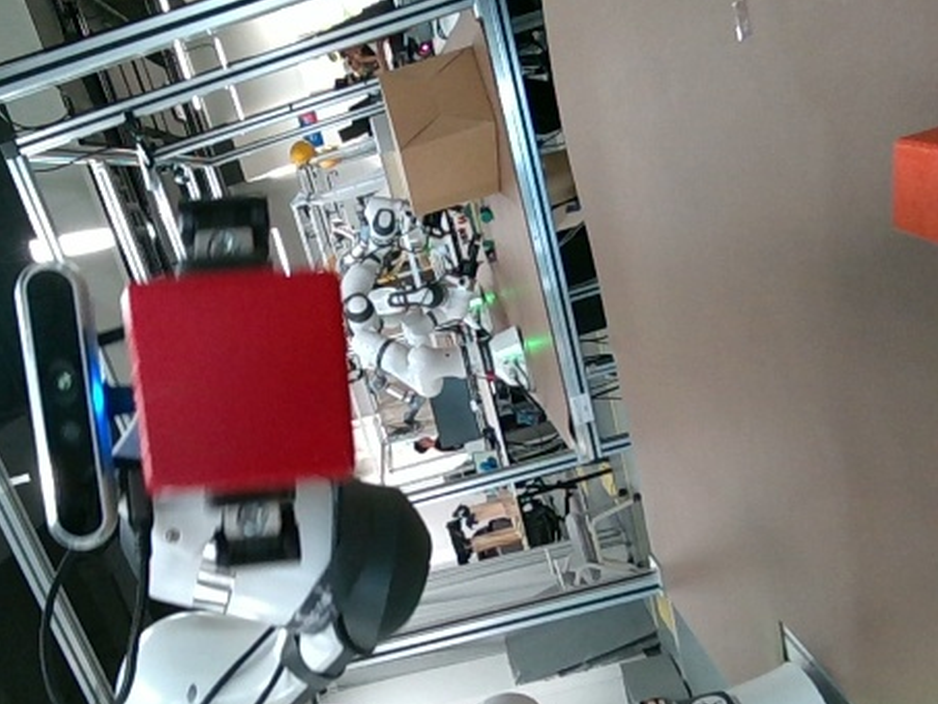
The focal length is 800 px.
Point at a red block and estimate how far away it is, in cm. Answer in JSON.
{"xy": [237, 386], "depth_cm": 20.5}
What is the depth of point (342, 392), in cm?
20.9
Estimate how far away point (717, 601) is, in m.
1.203
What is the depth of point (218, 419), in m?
0.205
